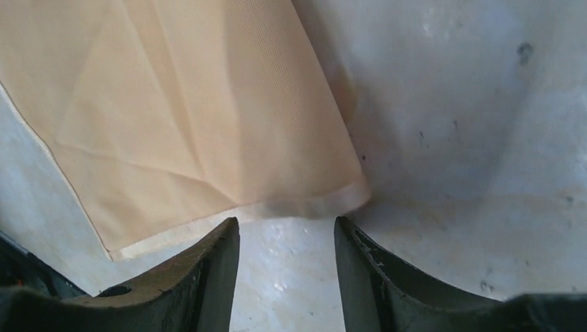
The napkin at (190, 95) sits 162 millimetres from the camera.
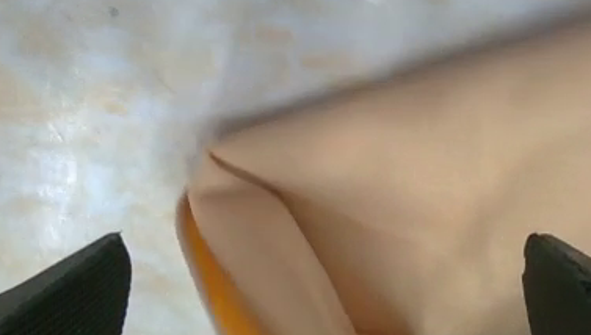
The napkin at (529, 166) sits 205 millimetres from the camera.
